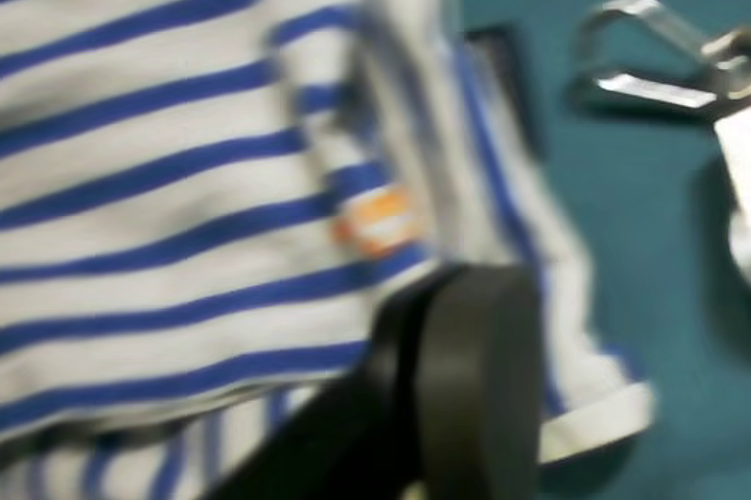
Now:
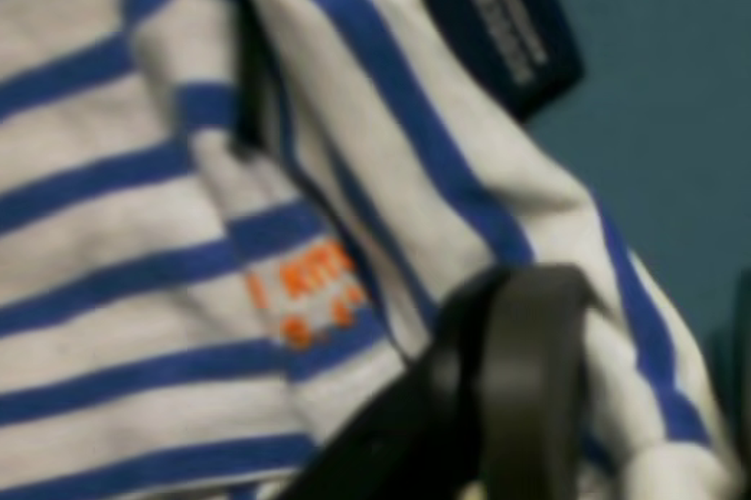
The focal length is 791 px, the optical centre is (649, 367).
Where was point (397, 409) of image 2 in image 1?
on the gripper
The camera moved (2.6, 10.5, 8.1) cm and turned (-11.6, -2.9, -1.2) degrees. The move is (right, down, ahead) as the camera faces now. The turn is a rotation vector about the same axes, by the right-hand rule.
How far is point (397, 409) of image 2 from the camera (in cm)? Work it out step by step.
Same point in image 1: it moves with the camera, so can't triangulate
Depth by eye ≈ 8.5 cm
